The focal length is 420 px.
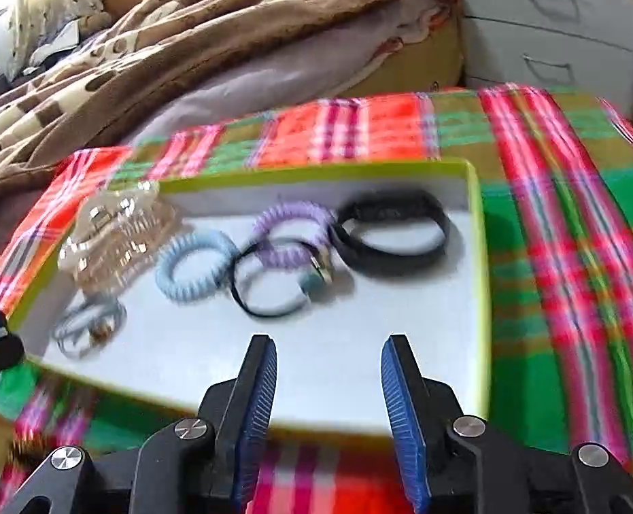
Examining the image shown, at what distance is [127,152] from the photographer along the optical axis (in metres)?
0.397

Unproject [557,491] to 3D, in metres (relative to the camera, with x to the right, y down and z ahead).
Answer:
(0.045, 0.045, 0.061)

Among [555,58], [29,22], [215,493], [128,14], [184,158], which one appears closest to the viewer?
[215,493]

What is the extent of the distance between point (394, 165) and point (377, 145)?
7.1 cm

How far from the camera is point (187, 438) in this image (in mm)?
74

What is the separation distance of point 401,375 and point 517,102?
0.957 feet

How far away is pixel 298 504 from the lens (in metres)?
0.149

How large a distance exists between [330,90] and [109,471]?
664mm

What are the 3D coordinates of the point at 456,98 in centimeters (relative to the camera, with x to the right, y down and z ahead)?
(11.6, -13.1, 31.6)

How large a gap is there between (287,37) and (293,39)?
0.011 metres

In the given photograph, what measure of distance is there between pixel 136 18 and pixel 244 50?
0.860 metres

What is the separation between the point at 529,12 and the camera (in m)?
0.613

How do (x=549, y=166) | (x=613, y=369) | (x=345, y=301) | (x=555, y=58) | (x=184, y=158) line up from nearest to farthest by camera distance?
1. (x=613, y=369)
2. (x=345, y=301)
3. (x=549, y=166)
4. (x=184, y=158)
5. (x=555, y=58)

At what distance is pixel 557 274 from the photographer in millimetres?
188

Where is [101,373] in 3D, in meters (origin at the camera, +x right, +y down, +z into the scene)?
(-0.124, 0.068, 0.214)

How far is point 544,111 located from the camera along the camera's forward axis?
0.282 meters

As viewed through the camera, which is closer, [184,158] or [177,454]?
[177,454]

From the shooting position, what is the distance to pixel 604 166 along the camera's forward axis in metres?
0.226

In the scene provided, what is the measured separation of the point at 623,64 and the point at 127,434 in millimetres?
855

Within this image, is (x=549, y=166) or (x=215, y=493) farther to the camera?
(x=549, y=166)

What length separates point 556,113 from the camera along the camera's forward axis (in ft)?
0.911

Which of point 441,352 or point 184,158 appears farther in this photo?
point 184,158

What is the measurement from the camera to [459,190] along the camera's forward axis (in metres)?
0.225
